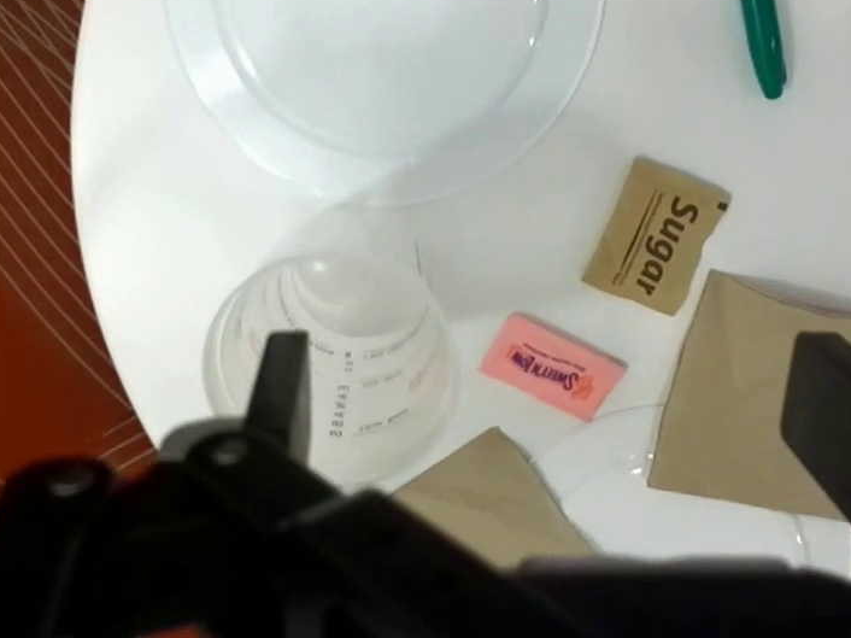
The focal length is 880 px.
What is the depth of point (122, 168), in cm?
41.2
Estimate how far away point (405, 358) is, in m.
0.43
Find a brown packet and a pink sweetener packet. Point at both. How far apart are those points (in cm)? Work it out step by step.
Brown packet: at (661, 235), depth ~ 40.0 cm
Pink sweetener packet: at (553, 366), depth ~ 42.5 cm
Gap across the image ~ 7.6 cm
Depth gap = 42.5 - 40.0 = 2.5 cm
Total distance = sqrt(gap across the image**2 + depth gap**2) = sqrt(7.6**2 + 2.5**2) = 8.0 cm
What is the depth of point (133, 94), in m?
0.40
